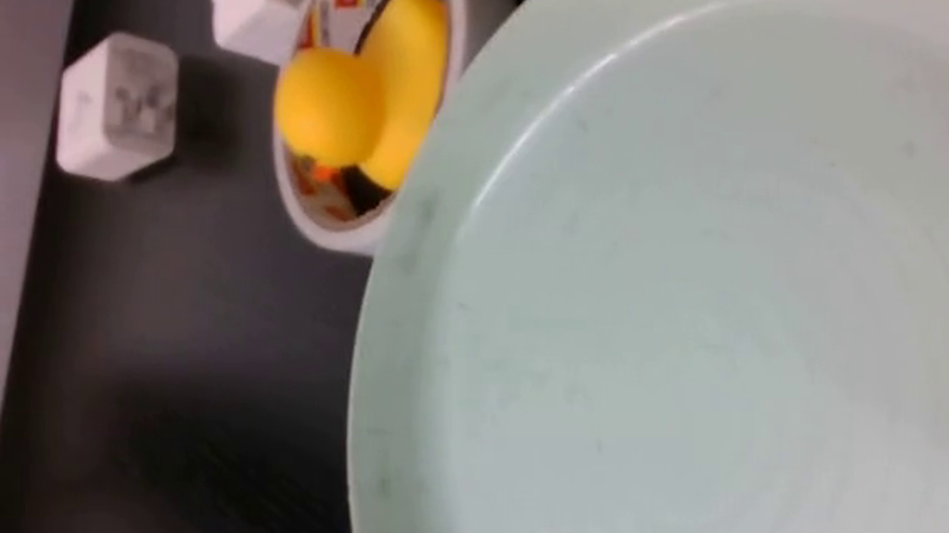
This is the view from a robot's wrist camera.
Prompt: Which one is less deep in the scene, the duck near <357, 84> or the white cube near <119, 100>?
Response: Looking at the duck near <357, 84> and the white cube near <119, 100>, the camera sits closer to the duck.

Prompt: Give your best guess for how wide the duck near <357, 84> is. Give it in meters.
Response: The width across the duck near <357, 84> works out to 0.04 meters.

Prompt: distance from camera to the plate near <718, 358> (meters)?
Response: In camera coordinates, the plate near <718, 358> has a depth of 0.22 meters.

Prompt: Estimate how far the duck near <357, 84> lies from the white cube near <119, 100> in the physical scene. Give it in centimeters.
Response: The distance from the white cube near <119, 100> to the duck near <357, 84> is 18 centimeters.

